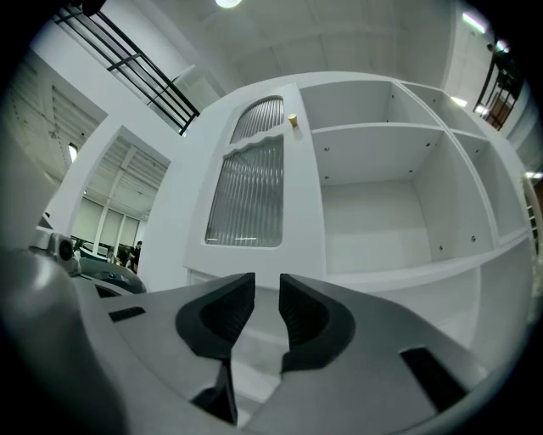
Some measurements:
[request] Quick one: pixel (x=290, y=156) or pixel (x=161, y=147), which is farther out from the camera?
a) pixel (x=161, y=147)
b) pixel (x=290, y=156)
[reply] a
[request] Depth of pixel (x=312, y=209) from the viewer?
a) 25.7 cm
b) 18.1 cm
c) 12.7 cm
d) 36.6 cm
[reply] b
[request] between pixel (x=282, y=200) and pixel (x=187, y=303) which is further from camera
a) pixel (x=187, y=303)
b) pixel (x=282, y=200)
[reply] b
